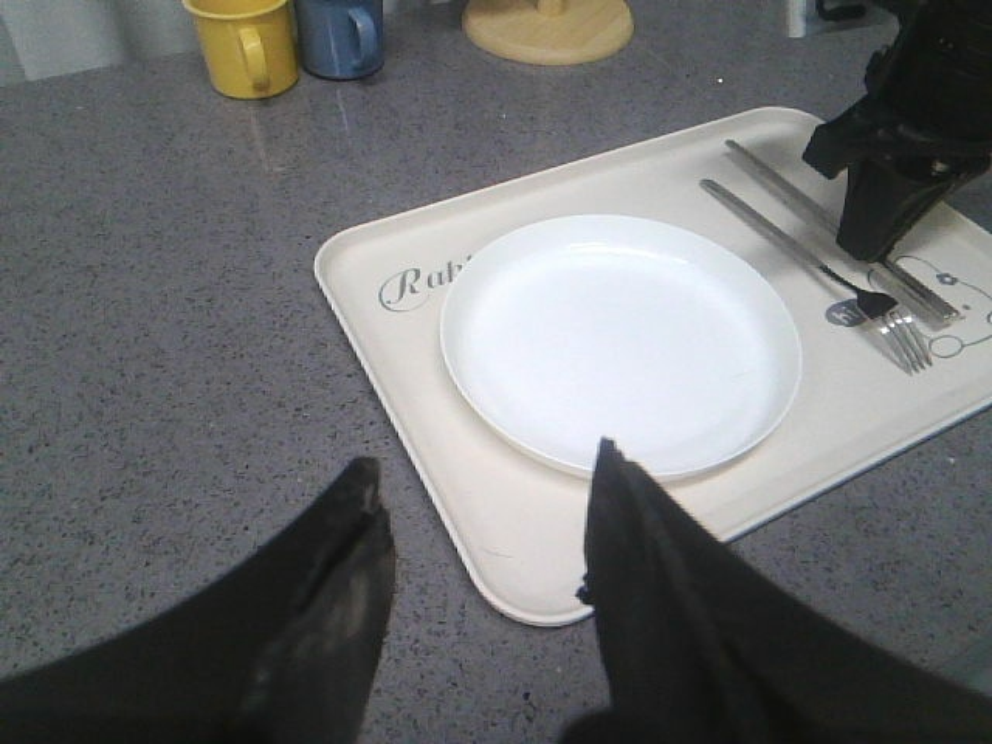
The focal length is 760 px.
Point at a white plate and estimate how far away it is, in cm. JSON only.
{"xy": [625, 329], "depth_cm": 41.4}
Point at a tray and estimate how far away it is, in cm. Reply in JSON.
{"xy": [512, 510], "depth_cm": 33.9}
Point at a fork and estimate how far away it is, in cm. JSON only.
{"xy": [879, 309], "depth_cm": 42.3}
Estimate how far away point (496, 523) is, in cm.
33.4
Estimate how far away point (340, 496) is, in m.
0.103
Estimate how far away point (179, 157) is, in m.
0.526
